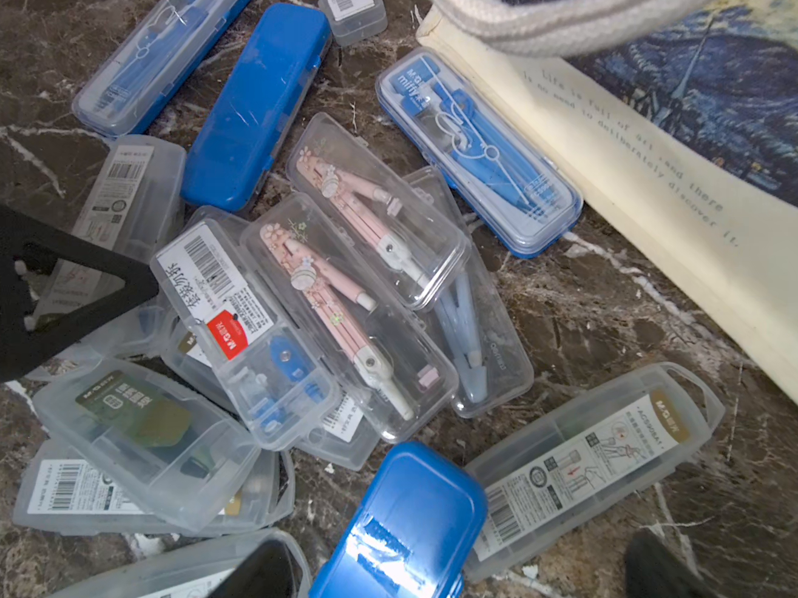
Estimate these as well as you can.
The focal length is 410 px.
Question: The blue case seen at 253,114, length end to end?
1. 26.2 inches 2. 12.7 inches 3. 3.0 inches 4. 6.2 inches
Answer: 4

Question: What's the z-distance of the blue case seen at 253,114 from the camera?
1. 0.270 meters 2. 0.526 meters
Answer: 1

